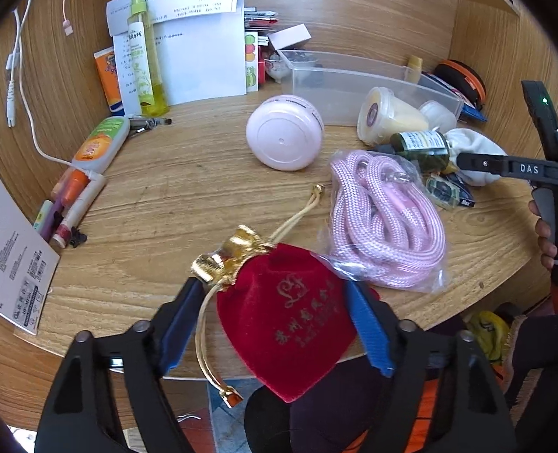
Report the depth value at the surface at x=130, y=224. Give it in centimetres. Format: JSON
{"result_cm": 14.6}
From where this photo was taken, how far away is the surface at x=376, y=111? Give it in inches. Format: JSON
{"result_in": 7.3}
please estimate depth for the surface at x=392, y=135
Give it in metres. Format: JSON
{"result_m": 0.171}
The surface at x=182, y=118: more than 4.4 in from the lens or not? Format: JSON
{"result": true}
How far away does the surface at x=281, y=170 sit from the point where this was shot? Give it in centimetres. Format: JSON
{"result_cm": 18.1}
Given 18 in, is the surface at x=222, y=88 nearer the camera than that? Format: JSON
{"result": true}
